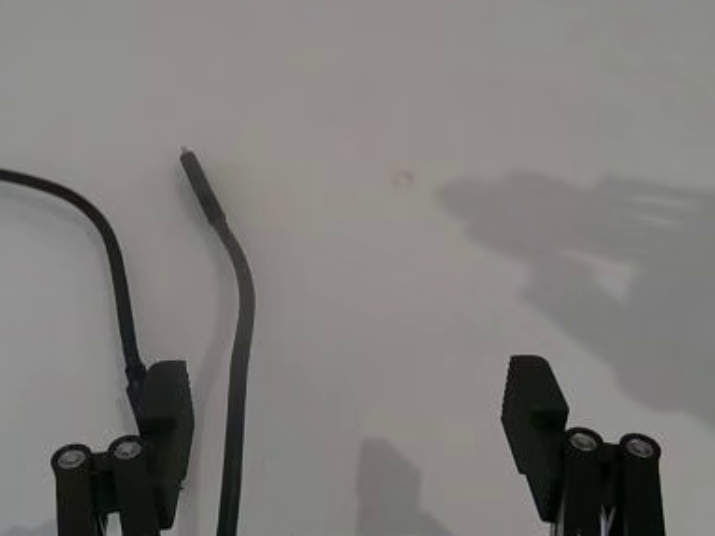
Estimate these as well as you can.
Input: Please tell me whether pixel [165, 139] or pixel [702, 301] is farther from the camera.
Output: pixel [165, 139]
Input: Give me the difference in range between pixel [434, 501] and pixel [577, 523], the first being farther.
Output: 8.8cm
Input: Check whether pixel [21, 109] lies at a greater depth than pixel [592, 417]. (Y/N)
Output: Y
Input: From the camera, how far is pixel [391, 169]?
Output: 31.5cm
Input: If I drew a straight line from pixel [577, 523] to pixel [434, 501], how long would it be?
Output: 9.3cm
